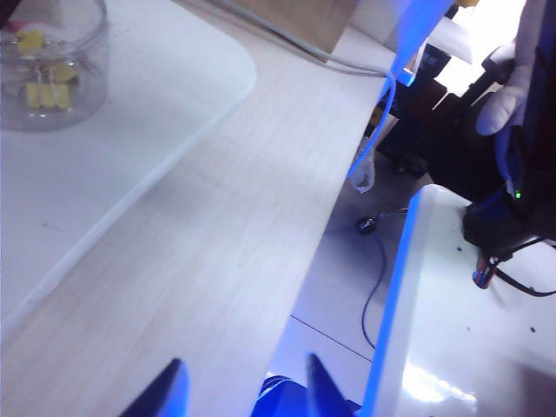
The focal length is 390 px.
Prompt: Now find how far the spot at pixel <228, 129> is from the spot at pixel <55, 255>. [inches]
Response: 9

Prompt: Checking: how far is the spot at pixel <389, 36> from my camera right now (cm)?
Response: 58

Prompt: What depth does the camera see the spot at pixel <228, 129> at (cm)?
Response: 41

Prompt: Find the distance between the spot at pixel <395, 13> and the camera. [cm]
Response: 56

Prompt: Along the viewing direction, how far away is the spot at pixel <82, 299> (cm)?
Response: 28

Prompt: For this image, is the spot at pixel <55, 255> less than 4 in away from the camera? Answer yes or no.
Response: no

